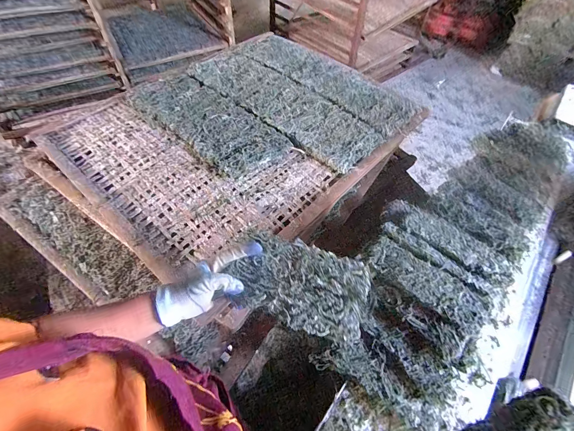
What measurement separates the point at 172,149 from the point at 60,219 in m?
0.332

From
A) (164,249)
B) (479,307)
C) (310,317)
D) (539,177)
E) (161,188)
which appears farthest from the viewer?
(539,177)

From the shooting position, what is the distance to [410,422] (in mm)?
482

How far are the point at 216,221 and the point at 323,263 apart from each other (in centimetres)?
30.8

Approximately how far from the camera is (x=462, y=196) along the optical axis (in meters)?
0.761

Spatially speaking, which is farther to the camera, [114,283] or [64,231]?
[64,231]

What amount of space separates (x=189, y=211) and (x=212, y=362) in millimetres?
328

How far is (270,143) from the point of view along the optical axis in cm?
80.1

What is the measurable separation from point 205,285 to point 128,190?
44.4 centimetres

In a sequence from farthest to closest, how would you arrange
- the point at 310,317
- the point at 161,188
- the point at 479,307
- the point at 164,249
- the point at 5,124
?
the point at 5,124 > the point at 161,188 > the point at 164,249 > the point at 479,307 > the point at 310,317

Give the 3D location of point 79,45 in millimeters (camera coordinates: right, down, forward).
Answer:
(-1413, -1160, 1969)

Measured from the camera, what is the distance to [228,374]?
0.569m

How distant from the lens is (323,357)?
50.9 centimetres

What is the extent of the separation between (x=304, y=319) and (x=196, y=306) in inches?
6.34

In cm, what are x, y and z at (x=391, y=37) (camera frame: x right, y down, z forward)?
(86.6, -147.7, 240.0)

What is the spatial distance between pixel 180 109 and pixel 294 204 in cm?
48.9

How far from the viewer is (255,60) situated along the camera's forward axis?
107.4 cm

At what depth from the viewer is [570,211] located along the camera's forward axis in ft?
2.716

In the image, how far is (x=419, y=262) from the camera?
0.520 metres

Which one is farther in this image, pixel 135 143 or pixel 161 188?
pixel 135 143

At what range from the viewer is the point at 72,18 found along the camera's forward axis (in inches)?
72.22

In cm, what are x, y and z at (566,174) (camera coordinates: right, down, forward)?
(88.7, -12.9, 91.7)
